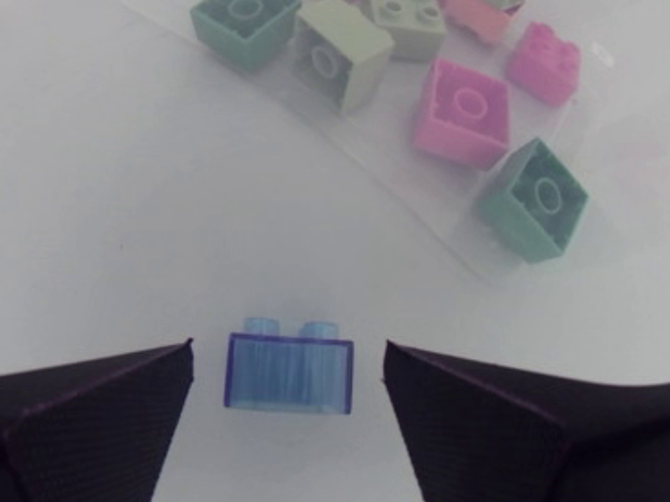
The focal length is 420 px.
> Does the surface at (293, 30) appear closer to the camera than the blue brick at (291, 376) in this picture?
No
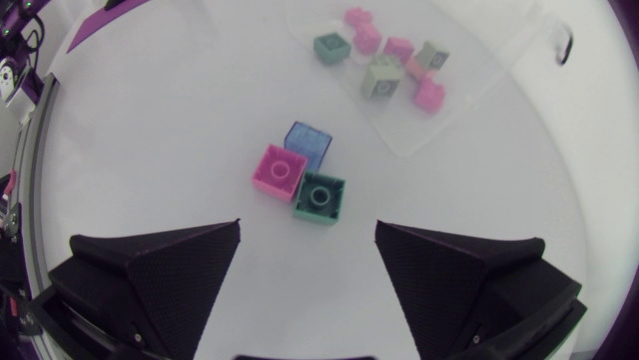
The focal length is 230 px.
> Does the container at (407, 122) appear closer to the camera than the surface at (295, 239) in this picture?
No
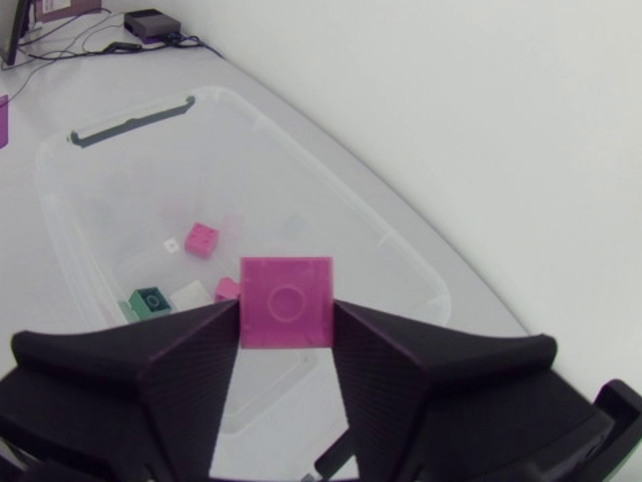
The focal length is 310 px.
> Does the brick at (284, 301) appear closer to the camera than the surface at (201, 47) in this picture?
Yes
